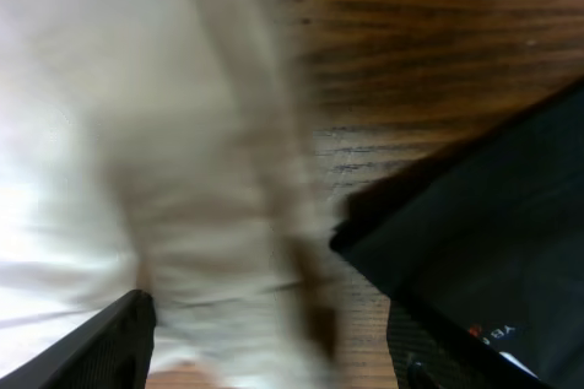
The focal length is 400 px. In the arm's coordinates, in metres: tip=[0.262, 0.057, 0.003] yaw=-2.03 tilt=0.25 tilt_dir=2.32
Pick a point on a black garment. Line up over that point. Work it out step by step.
Black garment: at (523, 246)
Going straight down, the gripper lands at: (274, 268)
Offset right in the picture ≈ 0.055 m
Offset up in the picture ≈ 0.018 m
Picture right, in the arm's axes = (cos(yaw), sin(yaw)) = (cos(-2.03), sin(-2.03)) = (-0.443, -0.896)
Picture up, in the arm's axes = (-sin(yaw), cos(yaw)) = (0.896, -0.443)
Move = offset right * picture right + offset up * picture up = 0.055 * (-0.443, -0.896) + 0.018 * (0.896, -0.443) = (-0.008, -0.057) m
Target = tip + move = (0.262, 0.057) + (-0.008, -0.057) = (0.254, 0.000) m
Distance to move = sqrt((-0.008)^2 + (-0.057)^2) = 0.058 m
Lined up before the move (within 0.02 m)? 0.058 >= 0.02, so no
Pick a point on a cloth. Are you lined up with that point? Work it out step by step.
Cloth: at (95, 154)
Going straight down, the gripper lands at: (274, 268)
Offset right in the picture ≈ -0.041 m
Offset up in the picture ≈ 0.033 m
Picture right, in the arm's axes = (cos(yaw), sin(yaw)) = (cos(-2.03), sin(-2.03)) = (-0.443, -0.896)
Picture up, in the arm's axes = (-sin(yaw), cos(yaw)) = (0.896, -0.443)
Move = offset right * picture right + offset up * picture up = -0.041 * (-0.443, -0.896) + 0.033 * (0.896, -0.443) = (0.048, 0.022) m
Target = tip + move = (0.262, 0.057) + (0.048, 0.022) = (0.310, 0.079) m
Distance to move = sqrt(0.048^2 + 0.022^2) = 0.053 m
Lined up (within 0.02 m)? 0.053 >= 0.02, so no
